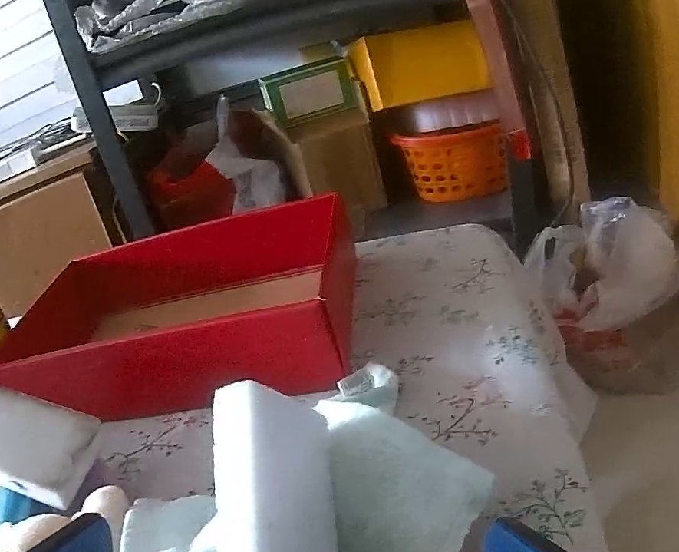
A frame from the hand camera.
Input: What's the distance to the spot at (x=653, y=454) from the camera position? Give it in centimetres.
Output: 55.8 centimetres.
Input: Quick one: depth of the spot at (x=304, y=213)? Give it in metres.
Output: 0.506 metres.
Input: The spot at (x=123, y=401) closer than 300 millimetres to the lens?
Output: Nope.
